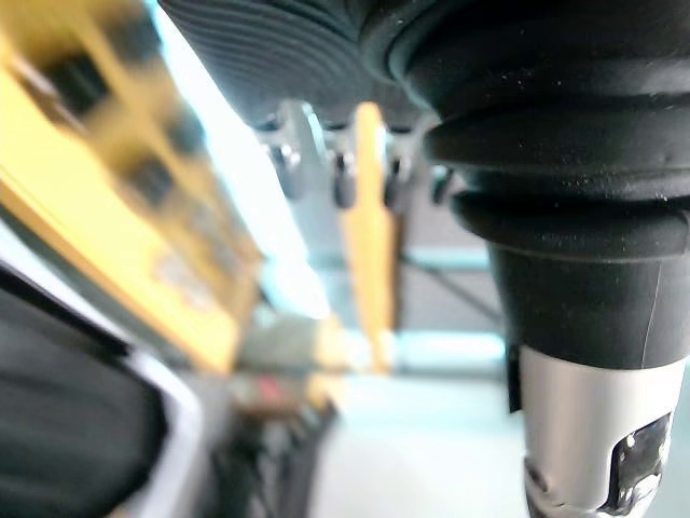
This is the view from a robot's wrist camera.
Let me know the depth of pixel (277, 38). Measure in cm. Return JSON.
Answer:
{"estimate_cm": 7}
Next, the distance between pixel (660, 328) and pixel (277, 38). Measure in cm. Return JSON.
Answer:
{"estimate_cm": 10}
I'd like the distance from the camera to pixel (660, 407). Measure in cm. Return JSON.
Answer:
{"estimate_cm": 6}
How far apart are pixel (660, 407) and pixel (114, 430) in real space, point to point in cm? Return JSON.
Answer:
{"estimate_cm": 35}
distance from camera to pixel (290, 31) in cm? Return JSON.
Answer:
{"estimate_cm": 7}
Can you tell how far pixel (588, 352) is from the camera in cm? Return JSON.
Answer:
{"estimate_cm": 7}
Give me the range from the camera to pixel (114, 430). Measure in cm. Return JSON.
Answer:
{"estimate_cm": 27}
what is distance between pixel (30, 439) and pixel (588, 352)
Measure in cm. Return JSON.
Answer:
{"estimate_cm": 30}
